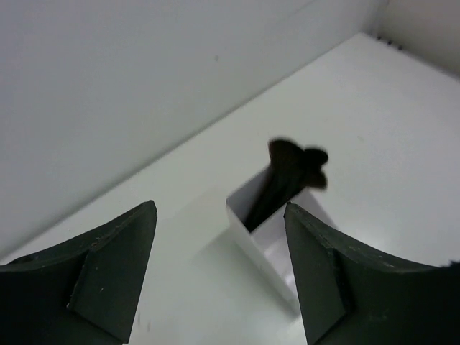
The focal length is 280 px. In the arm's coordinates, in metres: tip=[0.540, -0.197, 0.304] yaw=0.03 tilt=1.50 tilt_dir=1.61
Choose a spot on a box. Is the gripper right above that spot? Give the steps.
Box: at (269, 248)
Going straight down, the gripper lands at: (249, 309)
Error right in the image ~ 0.034 m
Error up in the image ~ 0.081 m
Image right, in the arm's axes = (cos(yaw), sin(yaw)) = (cos(0.03), sin(0.03)) = (1.000, 0.030)
Image up, in the arm's axes = (-sin(yaw), cos(yaw)) = (-0.030, 1.000)
Move = error right * image right + error up * image up = 0.034 * (1.000, 0.030) + 0.081 * (-0.030, 1.000) = (0.032, 0.082) m
Goal = tip + move = (0.540, -0.197) + (0.032, 0.082) = (0.572, -0.115) m
Length of the move = sqrt(0.032**2 + 0.082**2) = 0.088 m
Lined up (within 0.02 m)? 0.088 >= 0.02, so no
